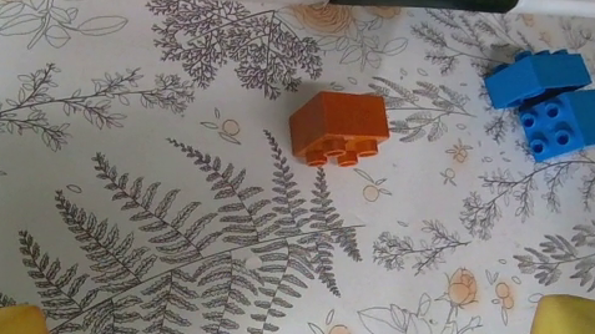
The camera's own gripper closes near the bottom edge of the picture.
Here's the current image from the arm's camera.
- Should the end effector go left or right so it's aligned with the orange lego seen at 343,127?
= right
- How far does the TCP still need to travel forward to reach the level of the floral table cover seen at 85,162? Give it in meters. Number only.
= 0.092
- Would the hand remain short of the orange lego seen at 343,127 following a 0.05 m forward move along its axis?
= yes
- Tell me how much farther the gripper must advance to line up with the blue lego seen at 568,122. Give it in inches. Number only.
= 6.9
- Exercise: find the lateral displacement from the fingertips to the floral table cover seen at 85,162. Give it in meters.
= 0.075 left
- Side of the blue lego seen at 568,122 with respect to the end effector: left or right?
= right
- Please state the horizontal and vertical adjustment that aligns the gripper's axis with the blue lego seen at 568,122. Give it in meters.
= 0.155 right, then 0.031 down
